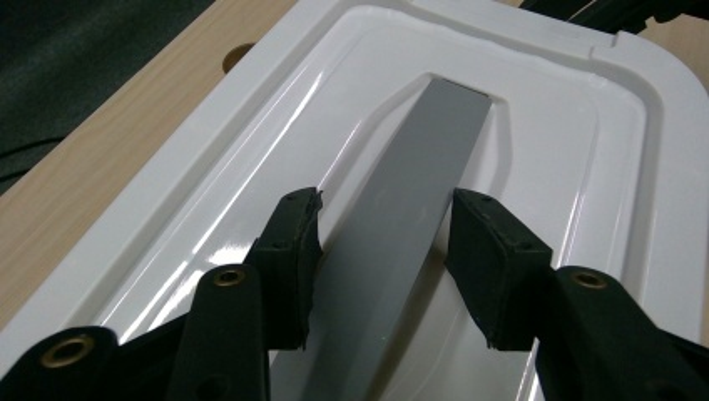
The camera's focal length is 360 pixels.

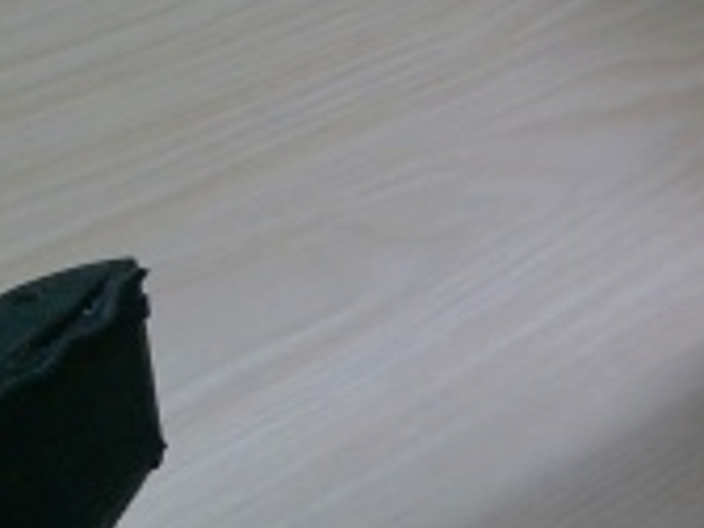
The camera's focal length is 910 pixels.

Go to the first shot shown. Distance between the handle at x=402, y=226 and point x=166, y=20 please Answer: 1.558 m
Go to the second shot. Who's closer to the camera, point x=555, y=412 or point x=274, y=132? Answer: point x=555, y=412
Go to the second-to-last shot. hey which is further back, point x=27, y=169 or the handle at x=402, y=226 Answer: point x=27, y=169
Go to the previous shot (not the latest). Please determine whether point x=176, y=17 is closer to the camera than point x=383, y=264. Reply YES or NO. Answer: NO
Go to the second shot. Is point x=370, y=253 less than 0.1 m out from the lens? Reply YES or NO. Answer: NO
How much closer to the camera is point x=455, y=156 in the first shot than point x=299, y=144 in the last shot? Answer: 0.140 m
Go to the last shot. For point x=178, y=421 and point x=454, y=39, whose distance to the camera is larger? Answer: point x=454, y=39
